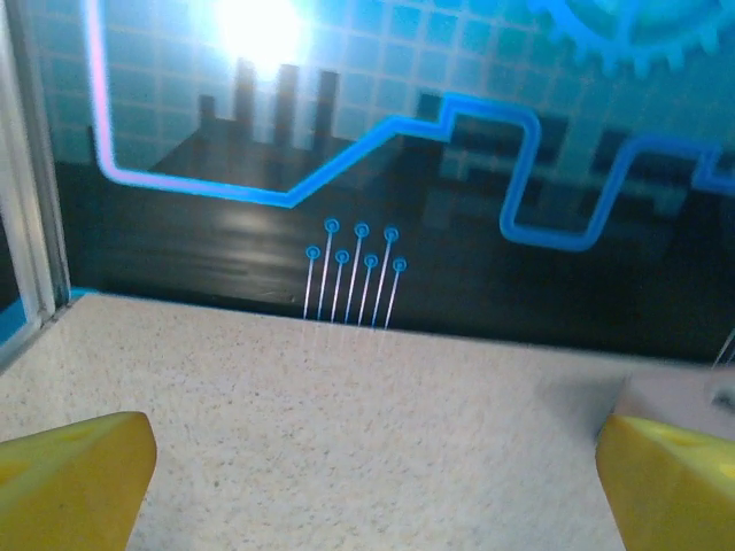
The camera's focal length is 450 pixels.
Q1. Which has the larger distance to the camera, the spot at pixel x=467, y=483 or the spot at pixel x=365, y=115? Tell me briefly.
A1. The farther one is the spot at pixel x=365, y=115.

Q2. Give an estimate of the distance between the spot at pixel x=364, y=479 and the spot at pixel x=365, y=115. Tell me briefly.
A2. roughly 14.4 inches

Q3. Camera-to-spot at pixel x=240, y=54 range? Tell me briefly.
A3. That's 18.0 inches.

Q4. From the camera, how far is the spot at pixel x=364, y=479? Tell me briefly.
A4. Roughly 15.1 inches from the viewpoint.

